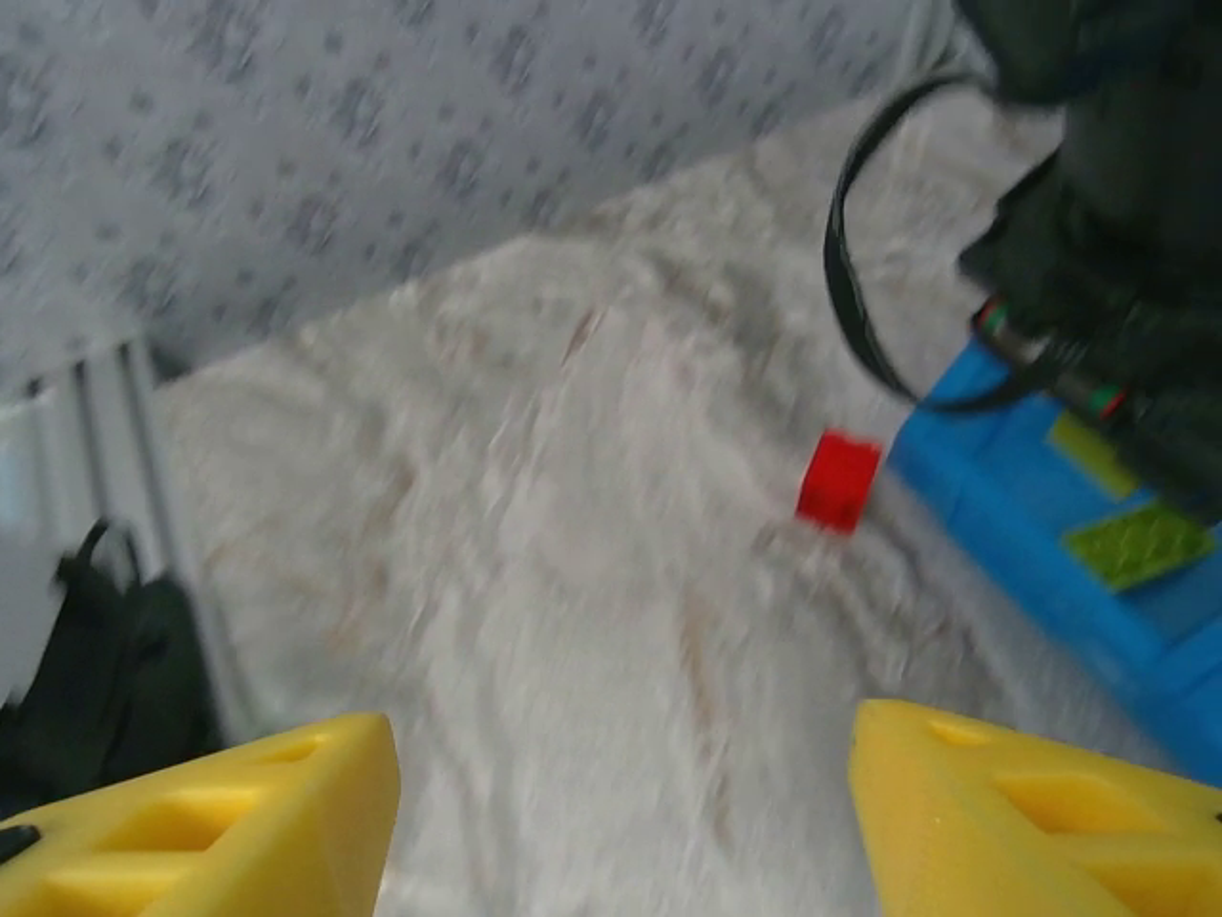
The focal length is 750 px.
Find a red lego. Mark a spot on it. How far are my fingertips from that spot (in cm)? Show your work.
Where the fingertips would meet: pixel (622, 741), depth ≈ 9.3 cm
Red lego: pixel (842, 469), depth ≈ 37.7 cm
Forward = object depth − fingertip depth = 37.7 − 9.3 = 28.4 cm
Right of the fingertips ≈ 11.5 cm
Down from the fingertips ≈ -3.1 cm
Total distance = √(forward² + right² + down²) = √(28.4² + 11.5² + (-3.1)²) = 30.8 cm
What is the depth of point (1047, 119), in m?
0.597
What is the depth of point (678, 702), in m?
0.346
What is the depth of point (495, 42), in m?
0.505
